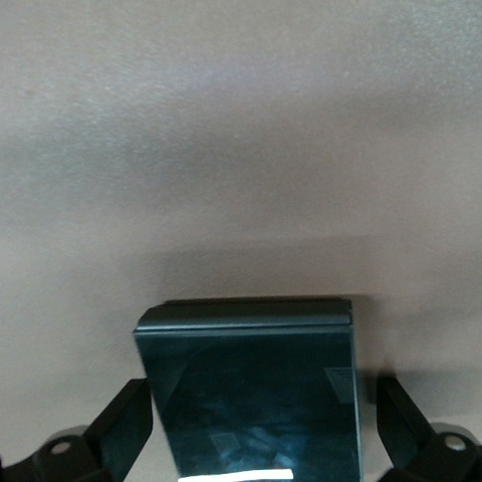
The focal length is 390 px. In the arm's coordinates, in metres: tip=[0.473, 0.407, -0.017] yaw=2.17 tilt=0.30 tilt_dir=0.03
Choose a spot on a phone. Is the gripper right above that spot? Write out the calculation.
Phone: pixel (255, 392)
Going straight down, the gripper lands at: (266, 384)
Offset right in the picture ~ 0.003 m
Offset up in the picture ~ 0.022 m (as if seen from straight overhead; perspective puts the point's pixel below the landing spot)
Picture right, in the arm's axes = (cos(yaw), sin(yaw)) = (cos(2.17), sin(2.17)) = (-0.564, 0.826)
Picture up, in the arm's axes = (-sin(yaw), cos(yaw)) = (-0.826, -0.564)
Move = offset right * picture right + offset up * picture up = 0.003 * (-0.564, 0.826) + 0.022 * (-0.826, -0.564) = (-0.020, -0.010) m
Goal = tip + move = (0.473, 0.407) + (-0.020, -0.010) = (0.453, 0.397) m
Distance to move = sqrt((-0.020)**2 + (-0.010)**2) = 0.022 m
Lined up (within 0.02 m)? 0.022 >= 0.02, so no
